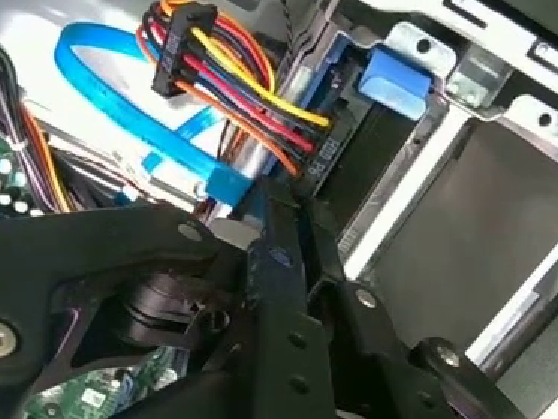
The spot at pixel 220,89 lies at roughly six inches from the camera.
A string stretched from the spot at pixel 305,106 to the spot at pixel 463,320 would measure four inches.
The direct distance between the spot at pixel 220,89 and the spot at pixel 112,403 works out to eleven inches.
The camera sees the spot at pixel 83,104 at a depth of twelve inches.
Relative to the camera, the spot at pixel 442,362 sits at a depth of four inches.
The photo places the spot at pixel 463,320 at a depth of eight inches.
